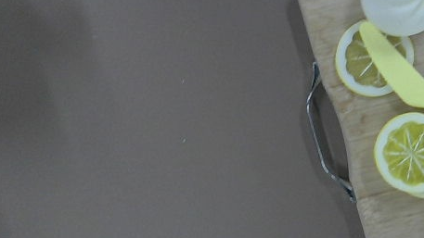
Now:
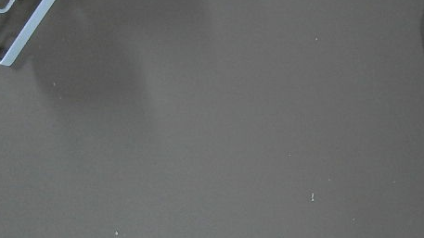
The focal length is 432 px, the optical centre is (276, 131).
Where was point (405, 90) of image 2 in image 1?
[289, 194]
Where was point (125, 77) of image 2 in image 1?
out of view
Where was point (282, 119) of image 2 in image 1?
[155, 235]
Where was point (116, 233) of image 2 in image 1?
out of view
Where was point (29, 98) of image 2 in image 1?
out of view
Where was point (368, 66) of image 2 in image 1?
[246, 170]
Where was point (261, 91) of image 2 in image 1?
[128, 205]
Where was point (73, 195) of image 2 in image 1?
out of view
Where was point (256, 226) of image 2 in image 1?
out of view
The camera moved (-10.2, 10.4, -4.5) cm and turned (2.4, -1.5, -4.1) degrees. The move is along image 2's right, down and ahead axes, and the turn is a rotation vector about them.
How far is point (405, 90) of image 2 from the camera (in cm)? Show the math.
Match in image 1: (289, 194)
Lens distortion: small
Corrected for the turn = (289, 194) rotated by (-2.4, 1.5, 4.1) degrees = (295, 214)
Shift in y = 214 - 90 = 124 px
Pixels from centre = 214 - 131 = 83 px
Depth = (focal length * move down - pixels from centre * move ahead) / shift = (432 * 10.4 - 83 * (-4.5)) / 124 = (4492.8 - (-373.5)) / 124 = 4866.3 / 124 = 39.2 cm
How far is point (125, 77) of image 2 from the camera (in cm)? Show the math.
Match in image 1: out of view, so can't triangulate
Depth: about 40.5 cm
